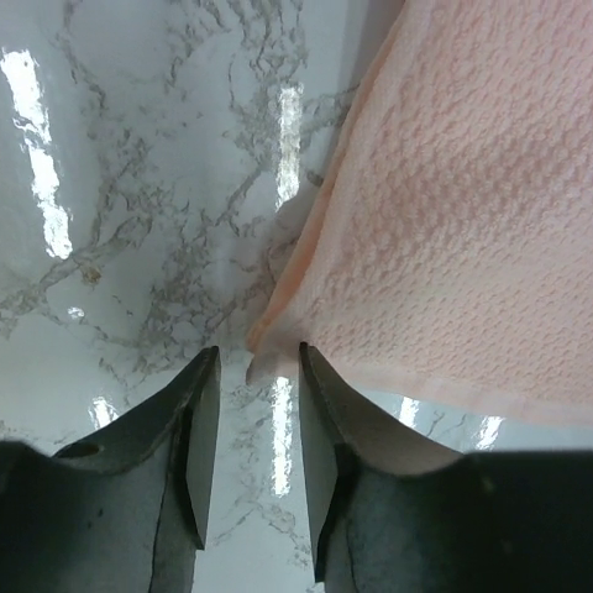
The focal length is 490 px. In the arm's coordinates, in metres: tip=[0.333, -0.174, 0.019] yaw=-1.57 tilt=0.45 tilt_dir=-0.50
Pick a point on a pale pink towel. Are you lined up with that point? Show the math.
Pale pink towel: pixel (468, 271)
Spot straight below the gripper: (252, 347)
Gap right in the image: about 0.068 m
Gap up in the image: about 0.023 m
Image right, in the arm's axes = (cos(yaw), sin(yaw)) = (cos(-1.57), sin(-1.57)) = (0.001, -1.000)
Image up, in the arm's axes = (-sin(yaw), cos(yaw)) = (1.000, 0.001)
Move = gap right * image right + gap up * image up = 0.068 * (0.001, -1.000) + 0.023 * (1.000, 0.001) = (0.023, -0.068) m
New position = tip + move = (0.333, -0.174) + (0.023, -0.068) = (0.356, -0.242) m
Length of the move = sqrt(0.023^2 + (-0.068)^2) = 0.072 m
Lined up (within 0.02 m)? 0.072 >= 0.02, so no
